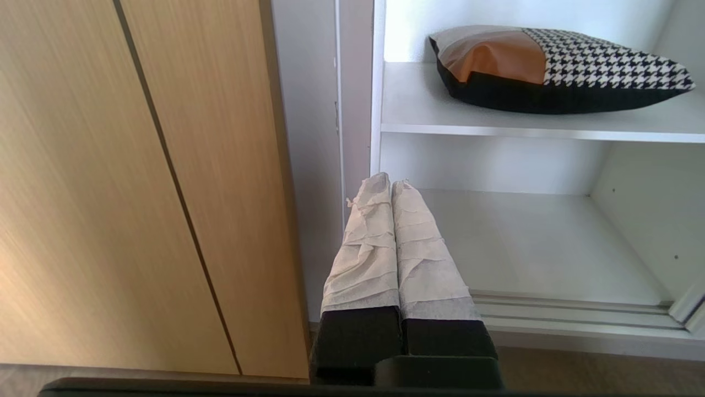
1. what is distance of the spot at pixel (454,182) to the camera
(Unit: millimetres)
Estimated at 1281 millimetres.
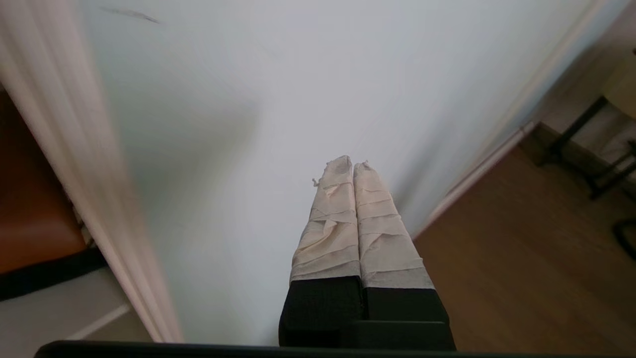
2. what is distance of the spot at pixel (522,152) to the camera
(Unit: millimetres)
Estimated at 1800 millimetres.
